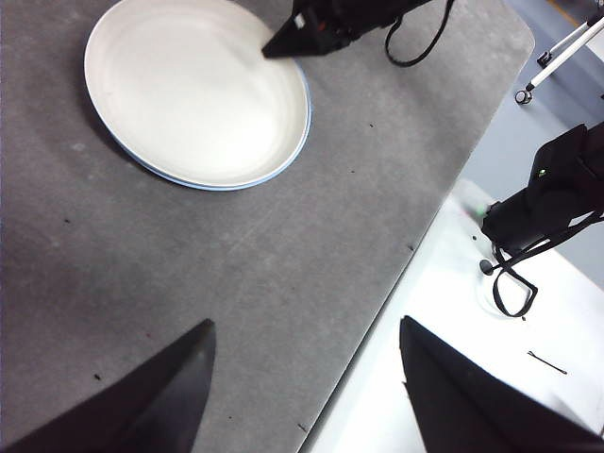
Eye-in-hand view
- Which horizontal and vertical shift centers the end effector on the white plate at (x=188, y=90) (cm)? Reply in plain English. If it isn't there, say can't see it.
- Move 12.1 cm to the left and 4.9 cm up.
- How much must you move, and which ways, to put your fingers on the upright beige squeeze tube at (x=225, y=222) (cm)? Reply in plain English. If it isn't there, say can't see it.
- can't see it
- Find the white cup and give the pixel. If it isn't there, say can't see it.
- can't see it
